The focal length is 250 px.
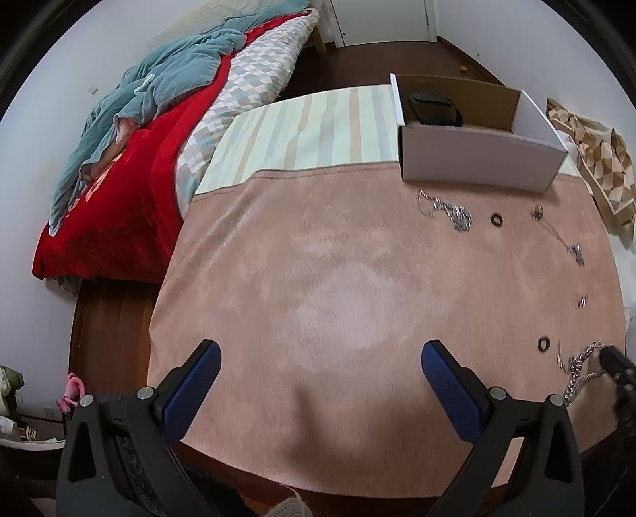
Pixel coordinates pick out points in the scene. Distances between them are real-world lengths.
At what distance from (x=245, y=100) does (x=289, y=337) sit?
490 mm

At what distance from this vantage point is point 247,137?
34.1 cm

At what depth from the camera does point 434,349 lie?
0.096 meters

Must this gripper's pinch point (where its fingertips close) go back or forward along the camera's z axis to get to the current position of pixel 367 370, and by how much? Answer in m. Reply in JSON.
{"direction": "forward", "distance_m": 0.045}

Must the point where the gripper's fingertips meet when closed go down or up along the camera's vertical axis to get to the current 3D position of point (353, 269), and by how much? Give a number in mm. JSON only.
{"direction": "up", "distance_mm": 35}

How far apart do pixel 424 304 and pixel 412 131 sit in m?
0.146

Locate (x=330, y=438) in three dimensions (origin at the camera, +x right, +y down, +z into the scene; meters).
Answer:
(0.008, 0.133, 0.159)

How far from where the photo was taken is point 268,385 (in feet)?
0.618

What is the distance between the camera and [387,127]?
271 mm

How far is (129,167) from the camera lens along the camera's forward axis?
0.340m

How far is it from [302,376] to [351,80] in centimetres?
158.3

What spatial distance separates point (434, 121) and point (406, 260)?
0.182 m

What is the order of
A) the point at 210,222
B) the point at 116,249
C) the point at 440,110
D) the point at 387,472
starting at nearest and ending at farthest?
1. the point at 387,472
2. the point at 440,110
3. the point at 210,222
4. the point at 116,249

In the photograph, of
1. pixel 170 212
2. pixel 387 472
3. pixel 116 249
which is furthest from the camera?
pixel 116 249

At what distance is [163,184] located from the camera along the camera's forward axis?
0.311 m

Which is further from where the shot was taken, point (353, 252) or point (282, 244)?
point (282, 244)

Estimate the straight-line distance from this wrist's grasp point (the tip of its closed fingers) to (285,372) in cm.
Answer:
8.4

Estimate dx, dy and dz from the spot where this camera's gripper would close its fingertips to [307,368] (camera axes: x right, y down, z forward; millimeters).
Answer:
(-10, 46, 57)

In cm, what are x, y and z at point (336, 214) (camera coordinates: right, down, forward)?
(1.6, -5.5, 23.7)

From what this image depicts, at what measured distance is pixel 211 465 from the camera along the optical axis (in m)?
0.172

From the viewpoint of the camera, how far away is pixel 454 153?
0.181 m

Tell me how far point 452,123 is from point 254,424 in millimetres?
385

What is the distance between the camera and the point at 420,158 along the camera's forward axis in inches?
7.79

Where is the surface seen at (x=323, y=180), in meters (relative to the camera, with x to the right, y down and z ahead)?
(0.004, -0.099, 0.259)

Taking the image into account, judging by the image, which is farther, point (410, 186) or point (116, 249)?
point (116, 249)

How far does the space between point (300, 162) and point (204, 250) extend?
0.156m
